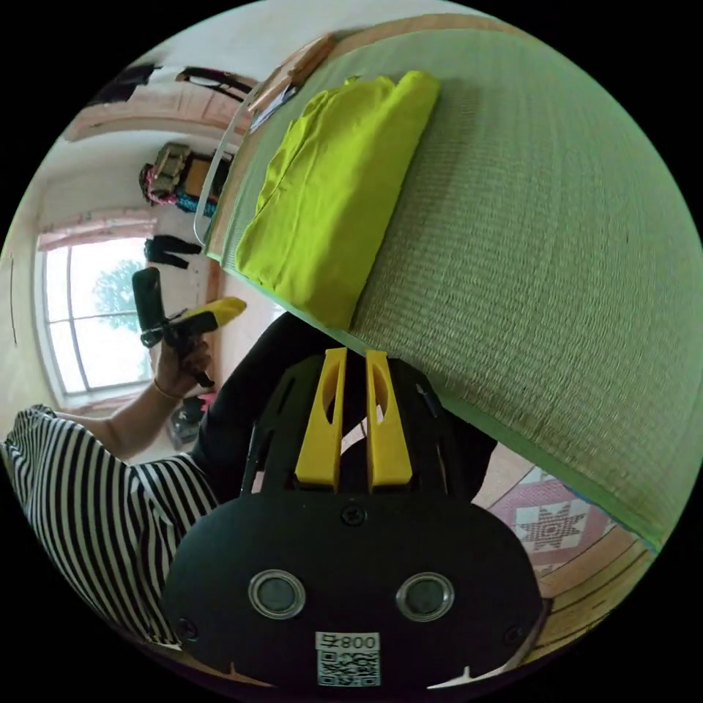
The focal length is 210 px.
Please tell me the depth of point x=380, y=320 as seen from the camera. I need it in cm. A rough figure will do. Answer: That's 20 cm.
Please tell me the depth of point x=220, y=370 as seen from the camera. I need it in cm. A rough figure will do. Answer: That's 249 cm.
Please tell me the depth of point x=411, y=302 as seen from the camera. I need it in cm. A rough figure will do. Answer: That's 18 cm.
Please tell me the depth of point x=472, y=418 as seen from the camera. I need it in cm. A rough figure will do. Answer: That's 15 cm.
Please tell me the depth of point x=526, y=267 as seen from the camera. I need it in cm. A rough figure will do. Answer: That's 12 cm.
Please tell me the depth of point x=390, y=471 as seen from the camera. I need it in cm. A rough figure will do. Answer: That's 6 cm.
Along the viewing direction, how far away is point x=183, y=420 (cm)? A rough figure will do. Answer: The camera is 225 cm from point x=183, y=420.
